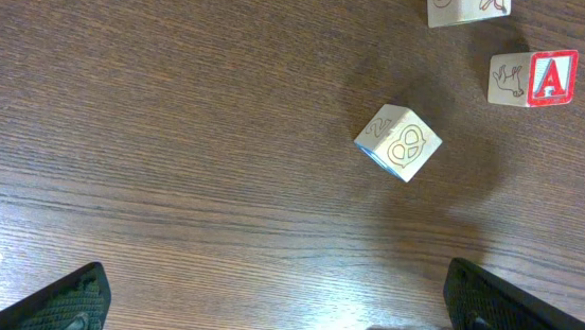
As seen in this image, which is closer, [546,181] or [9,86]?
[9,86]

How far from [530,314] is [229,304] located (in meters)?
0.20

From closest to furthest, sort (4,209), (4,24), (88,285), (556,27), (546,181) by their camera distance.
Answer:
(88,285) < (4,24) < (4,209) < (556,27) < (546,181)

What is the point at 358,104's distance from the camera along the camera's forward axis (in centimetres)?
21.2

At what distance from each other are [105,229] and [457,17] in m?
0.23

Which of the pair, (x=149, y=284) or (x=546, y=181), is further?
(x=546, y=181)

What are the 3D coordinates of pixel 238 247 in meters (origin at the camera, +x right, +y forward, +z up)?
(-0.035, 0.222, -0.053)

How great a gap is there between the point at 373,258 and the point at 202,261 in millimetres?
116

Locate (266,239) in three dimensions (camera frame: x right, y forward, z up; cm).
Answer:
(-1.7, 22.4, -4.8)

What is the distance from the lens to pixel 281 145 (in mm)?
210

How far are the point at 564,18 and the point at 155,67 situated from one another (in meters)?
0.26

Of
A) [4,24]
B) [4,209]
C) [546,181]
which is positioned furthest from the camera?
[546,181]

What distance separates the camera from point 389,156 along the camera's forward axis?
0.19 m

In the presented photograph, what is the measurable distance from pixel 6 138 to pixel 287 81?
0.16 m

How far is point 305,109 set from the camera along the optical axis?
20.7 centimetres

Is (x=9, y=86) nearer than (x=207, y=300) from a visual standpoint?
Yes

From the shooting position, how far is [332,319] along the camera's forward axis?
24.9cm

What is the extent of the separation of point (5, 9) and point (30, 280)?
154 millimetres

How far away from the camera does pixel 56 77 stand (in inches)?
6.98

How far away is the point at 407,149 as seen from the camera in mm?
191

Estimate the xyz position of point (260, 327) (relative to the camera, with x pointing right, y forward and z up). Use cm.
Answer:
(-2.3, 23.9, -11.3)

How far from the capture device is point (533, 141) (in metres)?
0.24

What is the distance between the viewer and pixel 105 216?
200 millimetres
